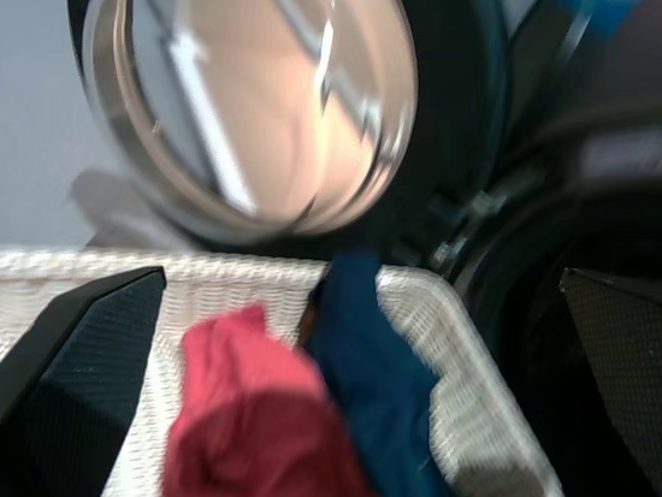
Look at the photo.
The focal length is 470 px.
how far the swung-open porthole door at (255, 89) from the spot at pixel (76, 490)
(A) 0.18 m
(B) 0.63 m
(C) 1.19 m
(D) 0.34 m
D
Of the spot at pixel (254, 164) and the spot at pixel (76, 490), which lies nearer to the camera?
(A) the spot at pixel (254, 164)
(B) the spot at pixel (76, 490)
B
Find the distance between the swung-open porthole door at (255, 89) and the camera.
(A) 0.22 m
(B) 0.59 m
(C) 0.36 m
C
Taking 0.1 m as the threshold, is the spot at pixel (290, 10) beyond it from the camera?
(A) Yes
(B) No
A
